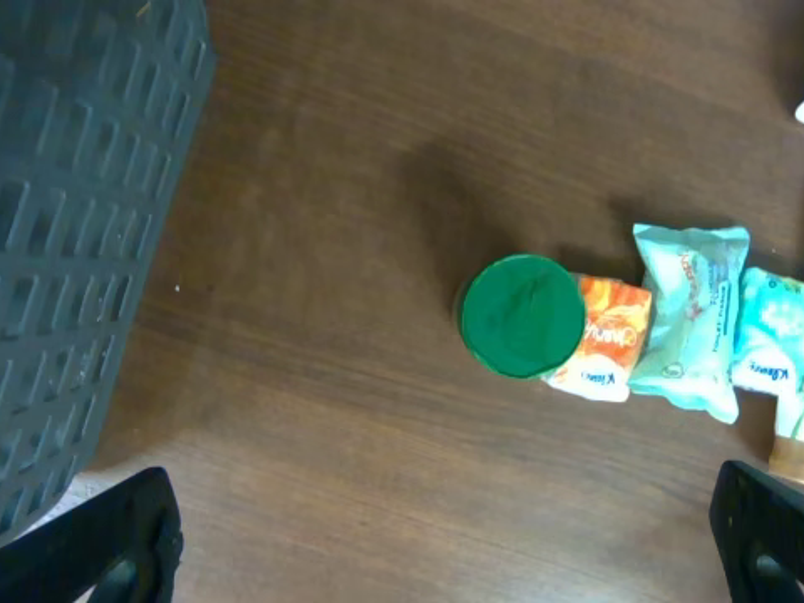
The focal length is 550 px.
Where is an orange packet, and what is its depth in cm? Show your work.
Pixel: (590, 377)
Edge pixels: (583, 395), (619, 282)
Size in the image = sqrt((619 - 583)^2 + (395 - 282)^2) = 119 px
Actual size ≈ 7.5 cm
Depth = focal length * actual size / size in the image = 550 * 7.5 / 119 = 34.7 cm
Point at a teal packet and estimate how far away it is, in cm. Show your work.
Pixel: (694, 258)
Edge pixels: (687, 410), (691, 231)
Size in the image = sqrt((691 - 687)^2 + (410 - 231)^2) = 179 px
Actual size ≈ 11.6 cm
Depth = focal length * actual size / size in the image = 550 * 11.6 / 179 = 35.6 cm
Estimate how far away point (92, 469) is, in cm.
36.1
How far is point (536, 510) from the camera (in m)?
0.373
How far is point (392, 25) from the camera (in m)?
0.365
